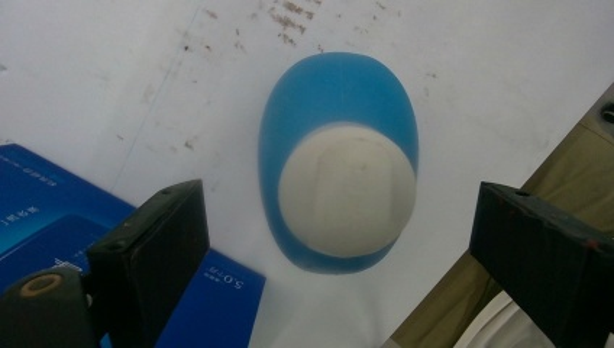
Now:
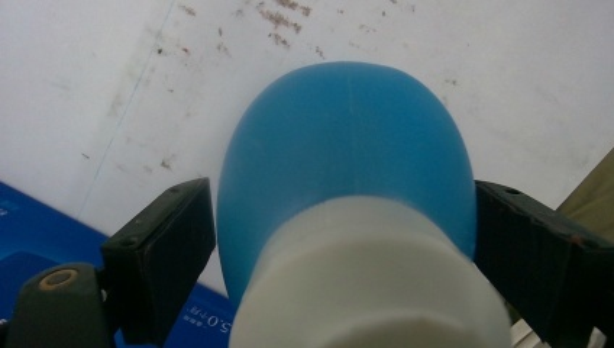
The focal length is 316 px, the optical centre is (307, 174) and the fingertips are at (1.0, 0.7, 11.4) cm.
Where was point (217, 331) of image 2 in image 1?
[232, 287]
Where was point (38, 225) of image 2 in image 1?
[80, 195]
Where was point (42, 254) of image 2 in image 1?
[87, 217]
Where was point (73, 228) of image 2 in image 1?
[108, 199]
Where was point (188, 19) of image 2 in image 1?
[211, 21]
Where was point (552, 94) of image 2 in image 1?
[516, 86]
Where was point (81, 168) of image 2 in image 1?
[116, 148]
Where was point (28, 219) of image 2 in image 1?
[72, 190]
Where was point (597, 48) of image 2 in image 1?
[553, 47]
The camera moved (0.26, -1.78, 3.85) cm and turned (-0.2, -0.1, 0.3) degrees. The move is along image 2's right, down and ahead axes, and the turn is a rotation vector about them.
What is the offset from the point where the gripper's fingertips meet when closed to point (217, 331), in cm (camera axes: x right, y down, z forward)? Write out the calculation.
Same point in image 1: (232, 287)
Lens distortion: small
Corrected for the turn = (232, 287) rotated by (0.2, 0.1, -0.3) degrees = (233, 286)
Shift in y = 286 - 331 = -45 px
Pixels from centre = 286 - 174 = 112 px
Depth = (focal length · move down - pixels from centre · move ahead) / shift = (316 · (-1.78) - 112 · 3.85) / (-45) = (-562.48 - 431.2) / (-45) = -993.68 / (-45) = 22.1 cm
Right of the camera = (x - centre x) · depth / focal length = (217 - 307) · 22.1 / 316 = -6.3 cm
Down from the camera = (y - centre y) · depth / focal length = (331 - 174) · 22.1 / 316 = 11.0 cm
Offset = (right, down, depth) - fingertips = (-6.3, 11.0, 22.1) - (1.0, 0.7, 11.4) = (-7.3, 10.3, 10.7) cm
Between the fingers? no
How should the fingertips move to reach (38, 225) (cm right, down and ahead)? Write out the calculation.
Same point in image 1: (80, 195)
Lens distortion: small
Corrected for the turn = (80, 195) rotated by (0.2, 0.1, -0.3) degrees = (81, 195)
Shift in x = 81 - 38 = 43 px
Pixels from centre = 81 - 307 = -226 px
Depth = (focal length · move right - pixels from centre · move ahead) / shift = (316 · 0.26 - (-226) · 3.85) / 43 = (82.16 - (-870.1)) / 43 = 952.26 / 43 = 22.1 cm
Right of the camera ≈ -19.1 cm
Down from the camera ≈ 3.6 cm
Offset = (right, down, depth) - fingertips = (-19.1, 3.6, 22.1) - (1.0, 0.7, 11.4) = (-20.1, 2.9, 10.7) cm
Between the fingers? no
